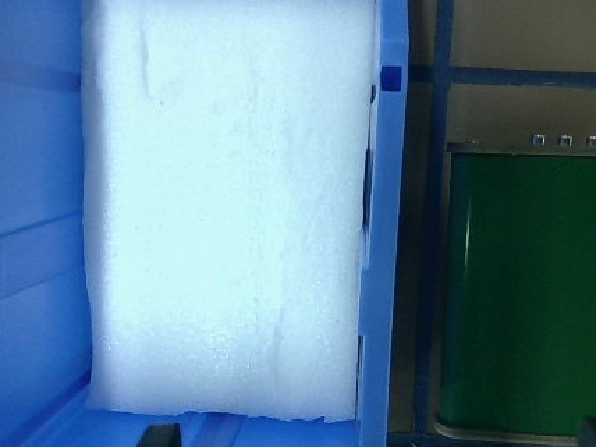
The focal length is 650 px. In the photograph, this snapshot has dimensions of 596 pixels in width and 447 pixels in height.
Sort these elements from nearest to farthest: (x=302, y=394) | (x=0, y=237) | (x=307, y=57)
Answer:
(x=0, y=237) → (x=307, y=57) → (x=302, y=394)

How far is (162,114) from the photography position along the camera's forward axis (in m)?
0.383

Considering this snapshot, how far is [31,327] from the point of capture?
351 millimetres

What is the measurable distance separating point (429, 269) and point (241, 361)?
130 mm

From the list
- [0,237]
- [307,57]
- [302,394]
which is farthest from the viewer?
[302,394]

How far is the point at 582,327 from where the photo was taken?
1.090ft

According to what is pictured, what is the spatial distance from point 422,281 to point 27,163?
0.241 metres

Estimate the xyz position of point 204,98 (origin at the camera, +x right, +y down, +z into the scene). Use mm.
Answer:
(-55, -74, 379)

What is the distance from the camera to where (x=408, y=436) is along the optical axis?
425mm

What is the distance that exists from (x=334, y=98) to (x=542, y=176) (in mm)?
123

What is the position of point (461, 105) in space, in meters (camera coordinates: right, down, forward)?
(0.101, -0.073, 0.394)

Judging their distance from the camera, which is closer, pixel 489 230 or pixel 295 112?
pixel 489 230

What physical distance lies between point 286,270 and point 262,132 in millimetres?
83

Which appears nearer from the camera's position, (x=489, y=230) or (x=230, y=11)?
(x=489, y=230)

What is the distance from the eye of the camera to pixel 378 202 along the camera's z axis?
0.885 feet

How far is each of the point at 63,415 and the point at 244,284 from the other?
0.130m

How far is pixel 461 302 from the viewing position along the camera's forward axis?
0.338 meters

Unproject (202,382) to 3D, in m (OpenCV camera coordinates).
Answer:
(-0.058, 0.097, 0.401)

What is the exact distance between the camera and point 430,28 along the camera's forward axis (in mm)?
390

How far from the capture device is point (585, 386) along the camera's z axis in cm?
33.5

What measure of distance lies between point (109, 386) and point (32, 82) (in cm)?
18.8

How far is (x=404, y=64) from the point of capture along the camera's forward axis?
0.853ft

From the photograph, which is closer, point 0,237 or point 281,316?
point 0,237
